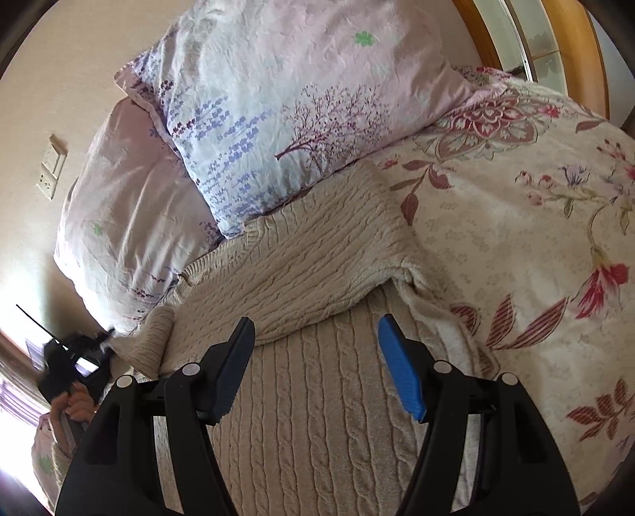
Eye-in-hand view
the depth at pixel (286, 341)?
a. 123 millimeters
b. 177 millimeters
c. 59 millimeters
d. 85 millimeters
-> b
I'd like the distance from the camera to pixel (273, 193).
a. 291 millimeters
b. 467 millimeters
-> a
camera to pixel (228, 352) distance pls
a. 84 millimeters
b. 181 millimeters
c. 839 millimeters
d. 390 millimeters
-> a
Work out how far pixel (377, 401) is from pixel (273, 193).
a. 538 millimeters
b. 253 millimeters
-> b
Which of these two is further from the camera: pixel (439, 311), pixel (296, 353)?
a. pixel (296, 353)
b. pixel (439, 311)
-> a
Is pixel (449, 201) further back in the scene than pixel (377, 401)?
a. Yes
b. No
-> a
